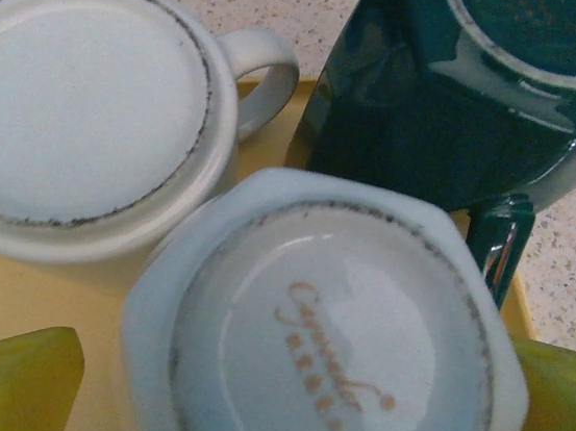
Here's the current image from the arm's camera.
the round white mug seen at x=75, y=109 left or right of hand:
left
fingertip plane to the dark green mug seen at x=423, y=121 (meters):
0.019
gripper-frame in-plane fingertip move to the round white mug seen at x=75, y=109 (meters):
left: 0.048 / up: 0.049
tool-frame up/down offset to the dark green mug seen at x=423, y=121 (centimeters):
up: 4.9
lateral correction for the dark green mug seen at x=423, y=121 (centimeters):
right: 3.2
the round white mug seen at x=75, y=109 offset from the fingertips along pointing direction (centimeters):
2.9
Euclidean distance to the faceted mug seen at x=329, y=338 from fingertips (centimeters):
3.9
